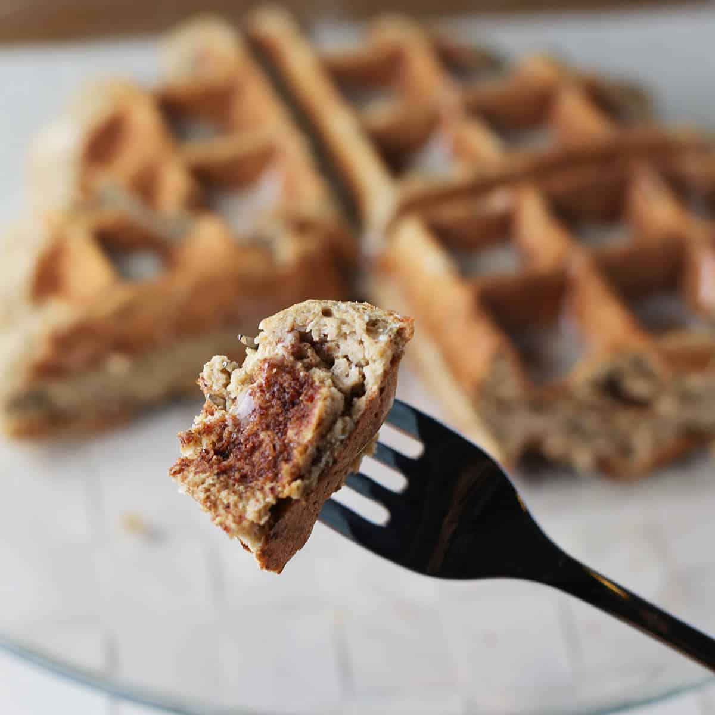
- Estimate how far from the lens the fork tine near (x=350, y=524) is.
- About 23.6 cm
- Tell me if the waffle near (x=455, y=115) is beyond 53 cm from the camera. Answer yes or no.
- No
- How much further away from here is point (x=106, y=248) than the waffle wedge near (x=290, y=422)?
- About 13.1 cm
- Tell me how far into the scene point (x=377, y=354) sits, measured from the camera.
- About 20.9 cm
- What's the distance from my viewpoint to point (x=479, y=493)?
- About 23.0 cm
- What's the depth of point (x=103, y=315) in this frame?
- About 32.6 cm
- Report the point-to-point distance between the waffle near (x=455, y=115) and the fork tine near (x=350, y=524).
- About 15.4 cm
